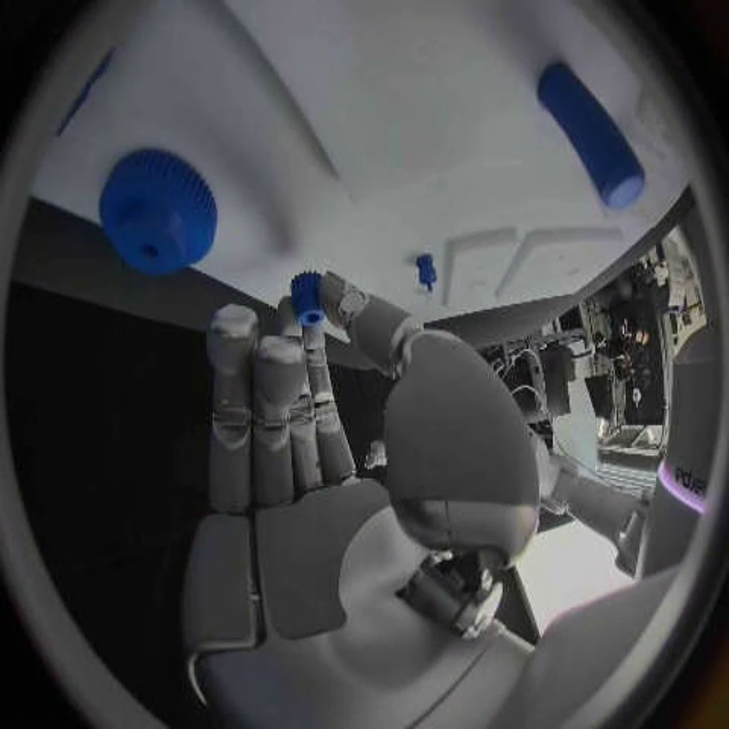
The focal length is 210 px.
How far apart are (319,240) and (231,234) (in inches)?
2.05

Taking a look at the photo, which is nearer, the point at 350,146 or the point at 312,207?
the point at 350,146

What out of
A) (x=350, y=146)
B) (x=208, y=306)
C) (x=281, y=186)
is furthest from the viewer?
(x=208, y=306)

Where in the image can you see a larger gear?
[157,210]

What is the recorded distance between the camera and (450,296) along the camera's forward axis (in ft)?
0.643

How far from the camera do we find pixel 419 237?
12.0 cm

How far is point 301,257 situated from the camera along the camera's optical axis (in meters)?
0.126

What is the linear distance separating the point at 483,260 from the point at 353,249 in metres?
0.098

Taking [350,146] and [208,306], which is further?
[208,306]

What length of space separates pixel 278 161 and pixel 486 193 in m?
0.103

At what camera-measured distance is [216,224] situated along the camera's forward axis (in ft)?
0.266

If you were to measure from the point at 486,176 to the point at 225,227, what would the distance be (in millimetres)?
135

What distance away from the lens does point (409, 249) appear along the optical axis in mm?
132

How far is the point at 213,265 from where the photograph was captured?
4.36 inches

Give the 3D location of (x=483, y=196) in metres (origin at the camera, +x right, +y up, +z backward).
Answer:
(0.068, 0.072, -0.085)

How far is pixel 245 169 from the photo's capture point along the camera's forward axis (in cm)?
6.2

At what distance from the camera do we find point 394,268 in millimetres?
151

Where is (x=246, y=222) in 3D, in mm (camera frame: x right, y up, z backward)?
(-59, 59, -88)
